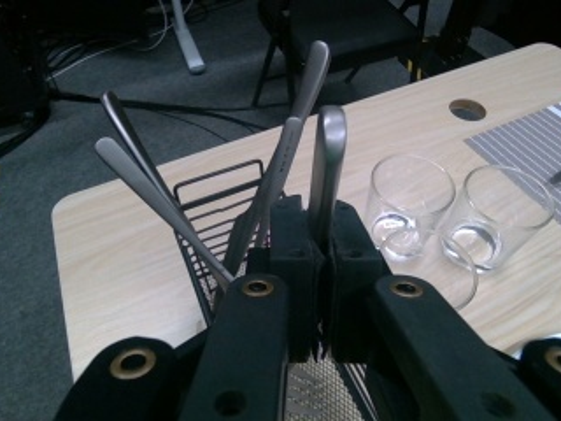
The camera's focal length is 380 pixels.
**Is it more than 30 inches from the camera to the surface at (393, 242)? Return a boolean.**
False

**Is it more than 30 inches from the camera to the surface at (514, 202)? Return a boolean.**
False

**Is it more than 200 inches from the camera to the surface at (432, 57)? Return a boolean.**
False

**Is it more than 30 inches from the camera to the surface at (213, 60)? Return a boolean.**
True

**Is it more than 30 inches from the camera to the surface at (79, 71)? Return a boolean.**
True

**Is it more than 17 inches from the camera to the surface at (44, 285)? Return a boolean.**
True

